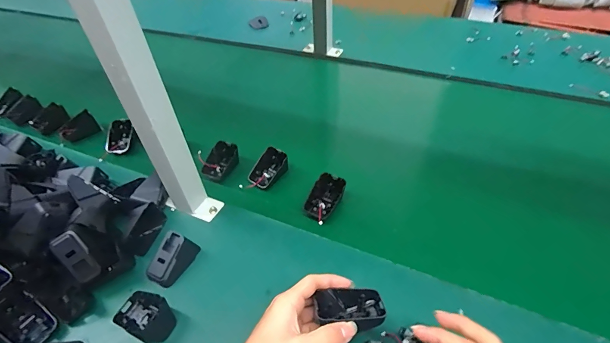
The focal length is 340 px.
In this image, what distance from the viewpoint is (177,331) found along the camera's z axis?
41.5 cm

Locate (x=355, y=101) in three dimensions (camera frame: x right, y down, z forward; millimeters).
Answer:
(122, -169, 828)

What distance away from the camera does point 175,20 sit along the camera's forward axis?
1.203 m

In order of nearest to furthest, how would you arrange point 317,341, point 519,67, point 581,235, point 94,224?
point 317,341
point 94,224
point 581,235
point 519,67

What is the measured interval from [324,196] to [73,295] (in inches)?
14.31

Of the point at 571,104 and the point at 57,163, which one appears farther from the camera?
the point at 571,104

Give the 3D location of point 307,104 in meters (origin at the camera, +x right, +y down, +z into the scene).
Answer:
(0.007, -0.163, 0.827)

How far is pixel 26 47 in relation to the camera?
1.506 metres

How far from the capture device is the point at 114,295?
44.3cm

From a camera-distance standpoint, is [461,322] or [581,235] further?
[581,235]

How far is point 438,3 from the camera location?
126.3cm

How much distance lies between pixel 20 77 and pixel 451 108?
80.30 inches

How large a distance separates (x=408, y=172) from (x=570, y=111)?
0.344 m

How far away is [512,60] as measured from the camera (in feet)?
2.652

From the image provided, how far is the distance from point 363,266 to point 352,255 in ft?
0.070

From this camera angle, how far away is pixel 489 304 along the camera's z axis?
0.421m

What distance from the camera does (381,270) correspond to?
1.474 ft

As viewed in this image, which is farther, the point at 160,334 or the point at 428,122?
the point at 428,122

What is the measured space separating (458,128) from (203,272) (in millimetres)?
629

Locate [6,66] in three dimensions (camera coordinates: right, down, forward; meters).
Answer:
(-1.455, -0.511, 1.661)

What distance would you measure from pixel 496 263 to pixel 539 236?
110mm

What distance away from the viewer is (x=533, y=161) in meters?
0.719

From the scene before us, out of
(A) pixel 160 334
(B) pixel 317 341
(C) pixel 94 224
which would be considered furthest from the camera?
(C) pixel 94 224
